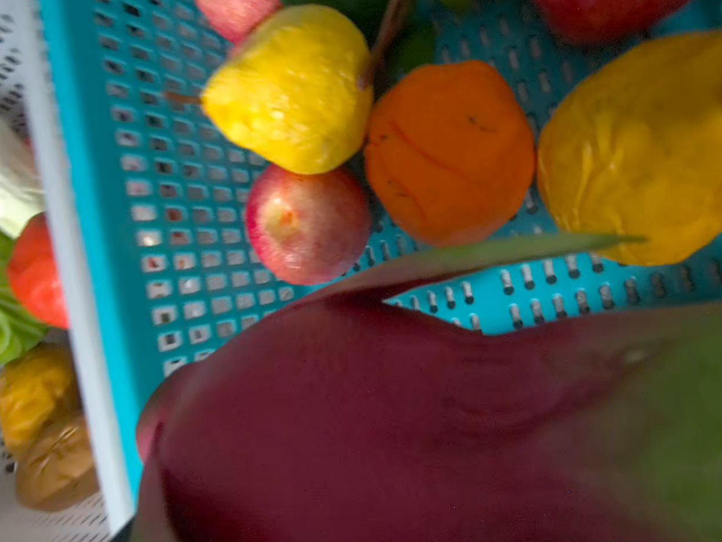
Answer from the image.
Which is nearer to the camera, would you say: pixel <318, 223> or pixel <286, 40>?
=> Pixel <286, 40>.
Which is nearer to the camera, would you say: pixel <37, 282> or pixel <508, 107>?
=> Pixel <508, 107>.
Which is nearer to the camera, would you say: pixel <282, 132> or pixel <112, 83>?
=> Pixel <282, 132>.
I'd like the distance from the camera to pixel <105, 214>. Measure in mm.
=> 152 millimeters.
